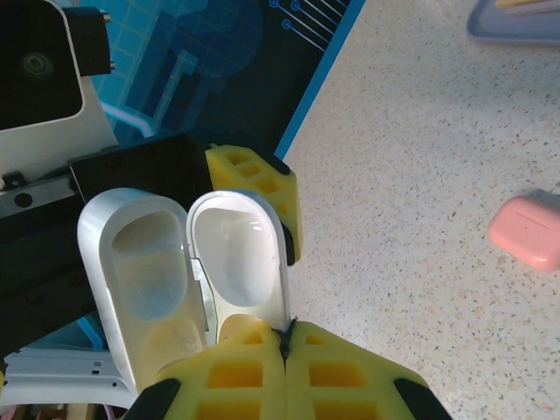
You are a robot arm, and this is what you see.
Looking at the spot at pixel (351, 175) and the white charging case near (236, 254), what sits nearer the lens is the white charging case near (236, 254).
Seen from the camera, the spot at pixel (122, 219) lies at a depth of 7.2 centimeters.
The range from the camera to the spot at pixel (169, 290) is 8.2 centimeters.
The range from the camera to the spot at pixel (538, 122) is 29.1 centimeters.
A straight line from the white charging case near (236, 254) to the spot at pixel (200, 182) would be 9.6 centimeters long.
Comparing how far the spot at pixel (297, 291) and the spot at pixel (200, 182) are from the camera, the nearer is the spot at pixel (200, 182).
